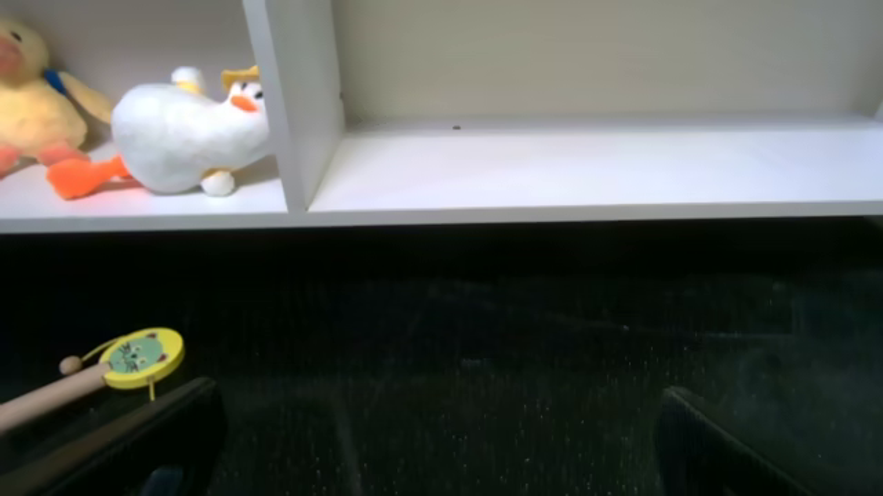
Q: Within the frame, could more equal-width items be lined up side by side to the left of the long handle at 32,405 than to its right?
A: No
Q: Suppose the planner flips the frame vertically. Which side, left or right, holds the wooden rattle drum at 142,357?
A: Left
